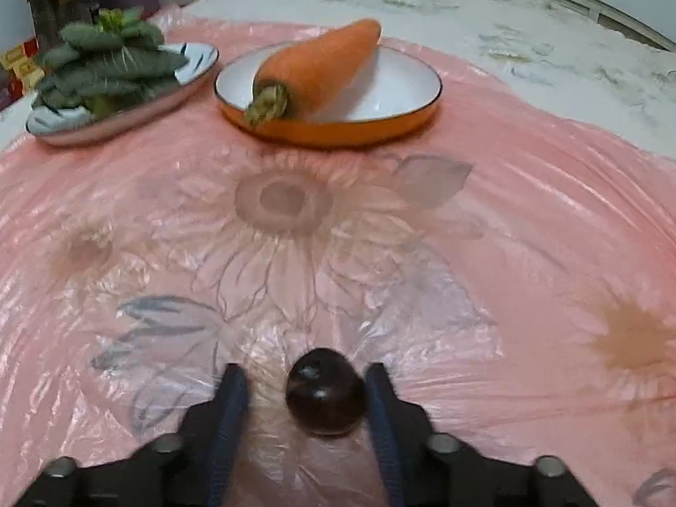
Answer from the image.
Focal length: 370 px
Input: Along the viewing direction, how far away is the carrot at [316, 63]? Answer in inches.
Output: Seen from the camera, the carrot at [316, 63] lies at a depth of 8.1 inches.
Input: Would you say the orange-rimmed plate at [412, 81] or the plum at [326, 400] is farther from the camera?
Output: Seen from the camera, of the orange-rimmed plate at [412, 81] and the plum at [326, 400] the further one is the orange-rimmed plate.
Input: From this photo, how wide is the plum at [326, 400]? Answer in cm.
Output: The true width of the plum at [326, 400] is 2.5 centimeters.
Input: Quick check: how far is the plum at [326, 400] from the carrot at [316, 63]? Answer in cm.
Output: The straight-line distance between the plum at [326, 400] and the carrot at [316, 63] is 19.8 centimeters.
